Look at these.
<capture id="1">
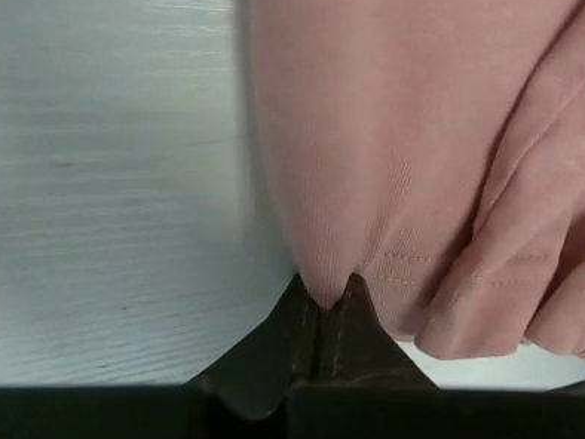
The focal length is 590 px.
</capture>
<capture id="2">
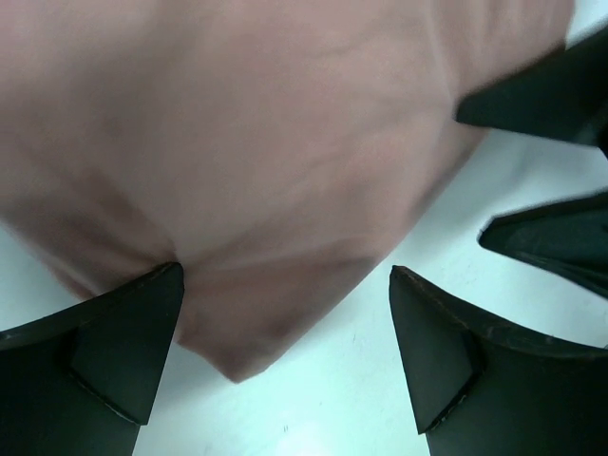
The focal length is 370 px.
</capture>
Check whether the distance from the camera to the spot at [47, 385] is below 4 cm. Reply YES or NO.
NO.
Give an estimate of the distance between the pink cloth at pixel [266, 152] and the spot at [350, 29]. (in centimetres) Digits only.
6.0
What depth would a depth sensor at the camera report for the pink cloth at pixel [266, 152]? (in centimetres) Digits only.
14.9
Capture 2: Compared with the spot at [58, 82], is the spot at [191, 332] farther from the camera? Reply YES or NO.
YES.
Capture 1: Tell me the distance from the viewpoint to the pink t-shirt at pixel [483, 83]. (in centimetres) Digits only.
12.6
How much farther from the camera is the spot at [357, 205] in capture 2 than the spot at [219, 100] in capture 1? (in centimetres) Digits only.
6.8
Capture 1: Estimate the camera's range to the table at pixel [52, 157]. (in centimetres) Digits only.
10.8
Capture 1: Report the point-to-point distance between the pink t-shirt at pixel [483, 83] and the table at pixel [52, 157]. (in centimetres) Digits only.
8.8
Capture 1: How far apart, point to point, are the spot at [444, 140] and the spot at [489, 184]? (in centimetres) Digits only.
1.9
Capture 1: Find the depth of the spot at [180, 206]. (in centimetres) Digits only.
12.2
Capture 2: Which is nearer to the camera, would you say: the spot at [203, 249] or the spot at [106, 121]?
spot at [106, 121]
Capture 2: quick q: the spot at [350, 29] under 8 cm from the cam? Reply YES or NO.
NO.
